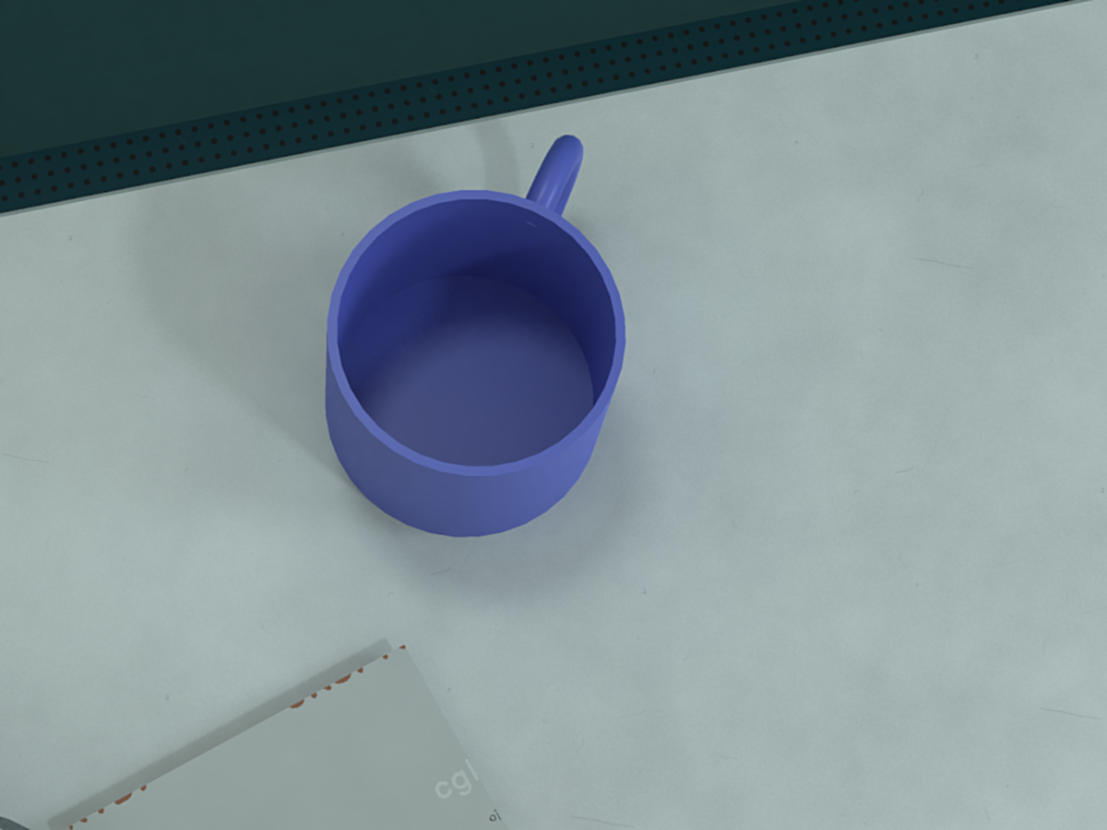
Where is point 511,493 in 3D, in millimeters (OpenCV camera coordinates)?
(-13, 25, 977)

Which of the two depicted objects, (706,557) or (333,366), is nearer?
(333,366)

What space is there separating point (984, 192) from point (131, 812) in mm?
355

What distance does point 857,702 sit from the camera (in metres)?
1.02

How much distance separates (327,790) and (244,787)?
0.087ft

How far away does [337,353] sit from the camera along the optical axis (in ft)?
3.13

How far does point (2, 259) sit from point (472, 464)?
0.17 meters

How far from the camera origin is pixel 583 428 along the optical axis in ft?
3.13

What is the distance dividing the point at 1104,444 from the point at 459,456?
21.6 cm

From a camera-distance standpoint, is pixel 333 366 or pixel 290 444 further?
pixel 290 444

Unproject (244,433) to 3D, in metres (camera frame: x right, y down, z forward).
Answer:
(-0.101, 0.006, 1.030)

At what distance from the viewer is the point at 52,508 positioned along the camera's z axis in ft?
3.34

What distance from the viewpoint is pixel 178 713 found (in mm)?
1004

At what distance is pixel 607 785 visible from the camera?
1009 millimetres

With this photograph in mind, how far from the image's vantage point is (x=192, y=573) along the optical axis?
1.02 meters

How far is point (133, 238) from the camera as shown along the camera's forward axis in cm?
104.5

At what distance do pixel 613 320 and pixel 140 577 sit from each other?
178 millimetres

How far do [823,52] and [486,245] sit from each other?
0.15 metres

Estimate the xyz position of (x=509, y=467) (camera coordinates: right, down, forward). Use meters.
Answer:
(-0.013, 0.016, 0.949)

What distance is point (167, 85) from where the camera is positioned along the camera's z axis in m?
1.93

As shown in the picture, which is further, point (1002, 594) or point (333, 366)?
point (1002, 594)
